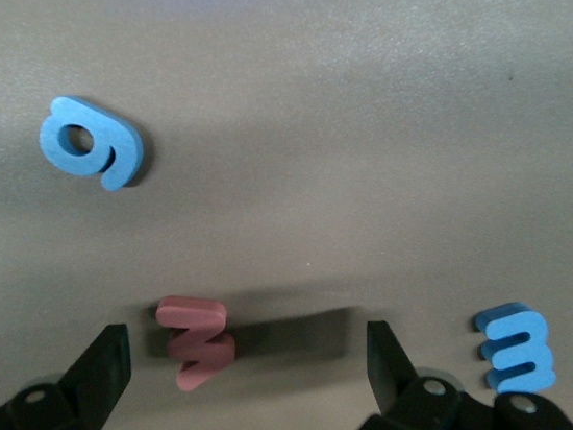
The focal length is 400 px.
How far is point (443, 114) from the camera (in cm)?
14.6
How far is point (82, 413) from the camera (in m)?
0.113
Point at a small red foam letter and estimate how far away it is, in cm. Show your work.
Pixel: (204, 349)
Edge pixels: (185, 297), (211, 377)
Size in pixels = √((211 - 185)² + (377 - 297)²) = 84 px
Physical size ≈ 3.2 cm
Depth = focal length · physical size / size in pixels = 400 · 3.2 / 84 = 15.2 cm
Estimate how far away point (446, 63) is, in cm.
14.3
